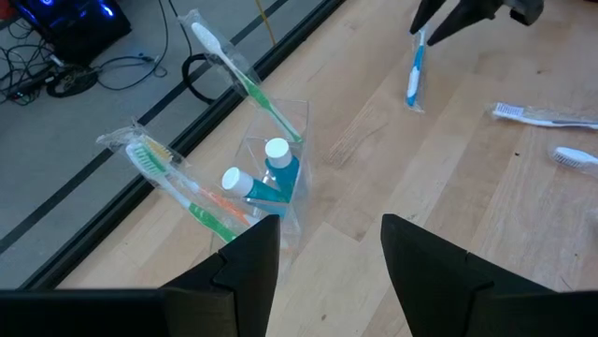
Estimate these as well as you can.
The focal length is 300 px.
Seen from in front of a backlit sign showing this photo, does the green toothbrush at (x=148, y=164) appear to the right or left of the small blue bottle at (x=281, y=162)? Left.
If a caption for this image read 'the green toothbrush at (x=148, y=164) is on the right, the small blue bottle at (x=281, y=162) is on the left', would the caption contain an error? Yes.
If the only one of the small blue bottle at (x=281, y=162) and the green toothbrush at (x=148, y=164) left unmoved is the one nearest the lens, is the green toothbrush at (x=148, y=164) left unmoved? Yes.
